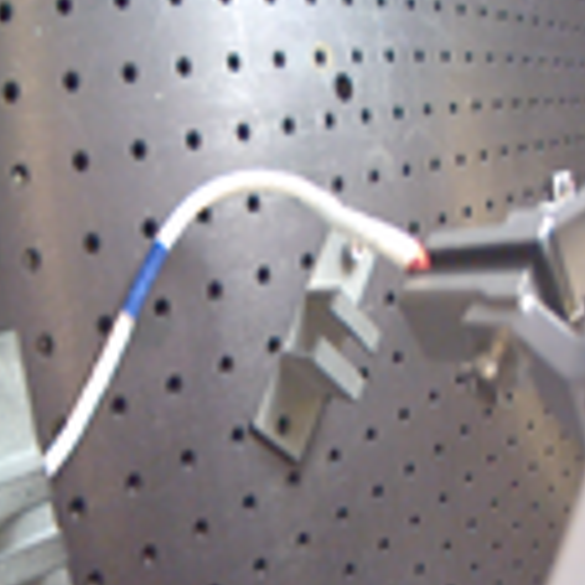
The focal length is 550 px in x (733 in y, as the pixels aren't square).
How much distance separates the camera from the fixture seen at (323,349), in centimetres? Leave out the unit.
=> 22.3
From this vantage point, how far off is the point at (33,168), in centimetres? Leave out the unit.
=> 18.7
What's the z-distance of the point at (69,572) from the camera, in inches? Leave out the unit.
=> 7.6
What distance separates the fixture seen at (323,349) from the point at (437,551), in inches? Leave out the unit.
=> 5.9
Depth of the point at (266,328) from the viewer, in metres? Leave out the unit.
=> 0.243
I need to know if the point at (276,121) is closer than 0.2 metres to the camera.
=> no
